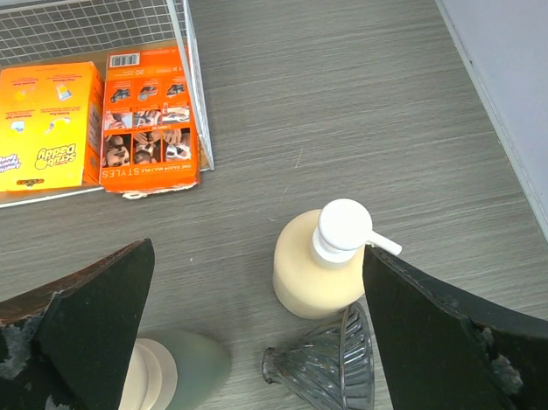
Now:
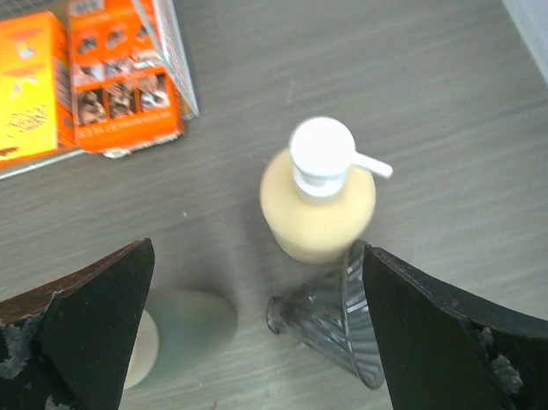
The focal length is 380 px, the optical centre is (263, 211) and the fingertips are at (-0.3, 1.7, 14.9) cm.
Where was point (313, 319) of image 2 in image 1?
[307, 371]
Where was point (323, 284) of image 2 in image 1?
[320, 339]
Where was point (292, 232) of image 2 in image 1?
[299, 289]
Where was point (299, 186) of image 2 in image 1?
[316, 250]
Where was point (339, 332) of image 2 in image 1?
[334, 385]
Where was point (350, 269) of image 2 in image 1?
[348, 324]
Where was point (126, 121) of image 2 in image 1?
[148, 168]
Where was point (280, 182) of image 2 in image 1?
[296, 242]
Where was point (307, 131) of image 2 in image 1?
[336, 209]
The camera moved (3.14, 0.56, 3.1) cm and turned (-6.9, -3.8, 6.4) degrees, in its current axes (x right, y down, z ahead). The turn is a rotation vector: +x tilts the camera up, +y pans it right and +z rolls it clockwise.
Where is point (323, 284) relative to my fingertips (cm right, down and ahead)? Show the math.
Match in image 1: (320, 339)
Lens distortion: small
Without the rotation = (320, 339) rotated by (6.9, 3.8, -6.4) degrees = (355, 283)
Disparity in x = 355 − 323 = 32 px
Pixels from centre = 355 − 263 = 92 px
Depth = (focal length × move right − pixels from centre × move ahead) / disparity = (380 × 3.14 − 92 × 3.1) / 32 = (1193.2 − 285.2) / 32 = 908 / 32 = 28.4 cm
Right of the camera = (x − centre x) × depth / focal length = (323 − 263) × 28.4 / 380 = 4.5 cm
Down from the camera = (y − centre y) × depth / focal length = (284 − 211) × 28.4 / 380 = 5.5 cm
From the fingertips = (right, down, depth) − fingertips = (4.5, 5.5, 28.4) − (-0.3, 1.7, 14.9) = (4.8, 3.8, 13.5) cm
Between the fingers? no
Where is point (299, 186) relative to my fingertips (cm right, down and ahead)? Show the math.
Match in image 1: (316, 250)
Lens distortion: small
Without the rotation = (316, 250) rotated by (6.9, 3.8, -6.4) degrees = (343, 197)
Disparity in x = 343 − 299 = 44 px
Pixels from centre = 343 − 263 = 80 px
Depth = (focal length × move right − pixels from centre × move ahead) / disparity = (380 × 3.14 − 80 × 3.1) / 44 = (1193.2 − 248) / 44 = 945.2 / 44 = 21.5 cm
Right of the camera = (x − centre x) × depth / focal length = (299 − 263) × 21.5 / 380 = 2.0 cm
Down from the camera = (y − centre y) × depth / focal length = (186 − 211) × 21.5 / 380 = -1.4 cm
From the fingertips = (right, down, depth) − fingertips = (2.0, -1.4, 21.5) − (-0.3, 1.7, 14.9) = (2.3, -3.1, 6.6) cm
Between the fingers? no
